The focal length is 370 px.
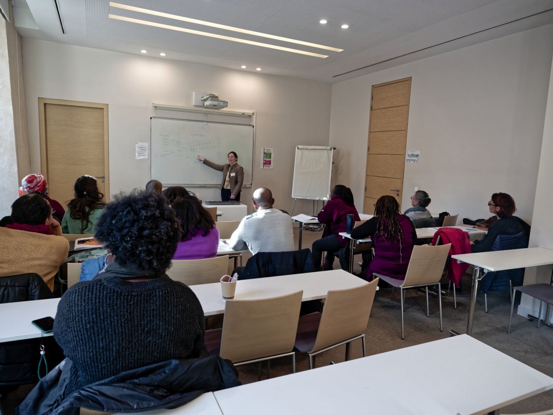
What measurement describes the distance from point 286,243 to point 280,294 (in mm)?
872

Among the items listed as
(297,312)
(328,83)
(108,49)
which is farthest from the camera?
(328,83)

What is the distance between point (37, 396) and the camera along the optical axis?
1.20 meters

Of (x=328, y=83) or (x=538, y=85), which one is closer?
(x=538, y=85)

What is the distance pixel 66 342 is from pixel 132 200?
0.46m

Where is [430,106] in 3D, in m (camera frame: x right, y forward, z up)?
(2.43, 5.79, 1.60)

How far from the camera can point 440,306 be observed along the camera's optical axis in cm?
322

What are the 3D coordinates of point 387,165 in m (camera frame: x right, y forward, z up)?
(2.01, 6.60, 0.76)

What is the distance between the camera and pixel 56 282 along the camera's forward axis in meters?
2.93

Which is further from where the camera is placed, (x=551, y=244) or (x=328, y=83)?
(x=328, y=83)

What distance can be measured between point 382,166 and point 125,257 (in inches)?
242

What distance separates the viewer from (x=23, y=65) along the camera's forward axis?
5617 millimetres

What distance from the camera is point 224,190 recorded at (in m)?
7.10

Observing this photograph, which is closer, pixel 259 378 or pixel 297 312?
pixel 297 312

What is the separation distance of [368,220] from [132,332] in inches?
113

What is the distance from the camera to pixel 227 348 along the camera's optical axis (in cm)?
179

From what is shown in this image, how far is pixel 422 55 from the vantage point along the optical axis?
5734 mm

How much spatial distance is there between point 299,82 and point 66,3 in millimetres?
4574

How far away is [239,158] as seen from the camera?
7.28 m

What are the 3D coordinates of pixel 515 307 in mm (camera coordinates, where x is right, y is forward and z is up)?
(2566, 3932, -1074)

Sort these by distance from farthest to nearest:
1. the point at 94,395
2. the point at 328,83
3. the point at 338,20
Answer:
the point at 328,83 > the point at 338,20 > the point at 94,395

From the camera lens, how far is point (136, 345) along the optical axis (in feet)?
3.54

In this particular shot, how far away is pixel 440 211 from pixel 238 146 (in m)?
3.87
